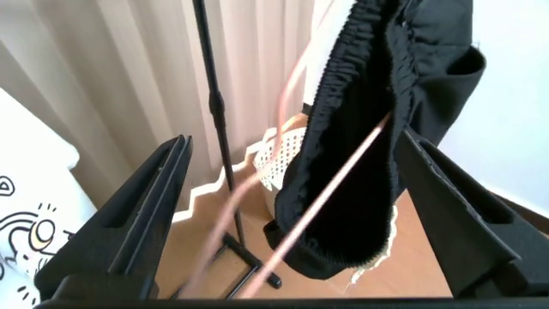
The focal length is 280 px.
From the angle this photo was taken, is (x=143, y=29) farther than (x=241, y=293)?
No

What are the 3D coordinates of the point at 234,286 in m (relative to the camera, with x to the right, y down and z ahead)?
(-0.153, 0.520, 1.107)

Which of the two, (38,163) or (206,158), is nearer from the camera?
(38,163)

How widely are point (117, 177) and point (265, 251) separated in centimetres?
63.9

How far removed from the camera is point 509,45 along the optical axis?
94.4cm

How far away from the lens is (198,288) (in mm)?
1106

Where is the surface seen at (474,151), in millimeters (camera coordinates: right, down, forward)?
(910, -22, 1238)

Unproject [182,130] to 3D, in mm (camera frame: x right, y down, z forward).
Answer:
(-372, -108, 1140)

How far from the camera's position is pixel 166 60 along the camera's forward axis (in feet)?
3.060

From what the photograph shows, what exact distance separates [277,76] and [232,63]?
37.1 cm

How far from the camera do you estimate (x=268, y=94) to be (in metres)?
1.517

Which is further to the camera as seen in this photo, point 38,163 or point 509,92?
point 509,92

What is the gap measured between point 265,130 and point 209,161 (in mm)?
439

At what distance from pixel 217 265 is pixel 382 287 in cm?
67.8

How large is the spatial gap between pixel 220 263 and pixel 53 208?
0.784m

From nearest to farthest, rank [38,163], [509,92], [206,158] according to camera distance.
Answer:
[38,163] → [509,92] → [206,158]

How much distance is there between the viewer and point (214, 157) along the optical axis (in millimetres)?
1393

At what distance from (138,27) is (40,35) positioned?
239 mm

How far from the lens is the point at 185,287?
1110 mm

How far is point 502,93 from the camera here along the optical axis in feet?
3.414

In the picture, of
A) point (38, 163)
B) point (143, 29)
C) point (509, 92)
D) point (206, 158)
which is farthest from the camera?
point (206, 158)

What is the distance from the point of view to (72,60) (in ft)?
2.329

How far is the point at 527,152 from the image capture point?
112.0 centimetres
